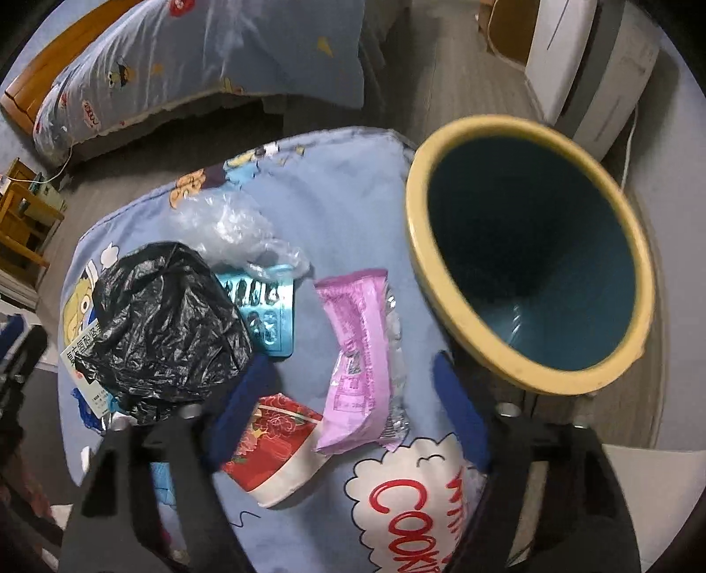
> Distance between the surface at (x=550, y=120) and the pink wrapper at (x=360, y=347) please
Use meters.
0.789m
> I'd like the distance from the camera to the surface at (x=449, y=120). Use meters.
0.557m
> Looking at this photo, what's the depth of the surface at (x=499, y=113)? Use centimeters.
55.9cm
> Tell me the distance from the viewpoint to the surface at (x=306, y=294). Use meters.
0.192m
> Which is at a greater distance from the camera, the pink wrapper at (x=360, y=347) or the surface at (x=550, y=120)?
The surface at (x=550, y=120)
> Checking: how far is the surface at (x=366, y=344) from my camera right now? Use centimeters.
14.7cm
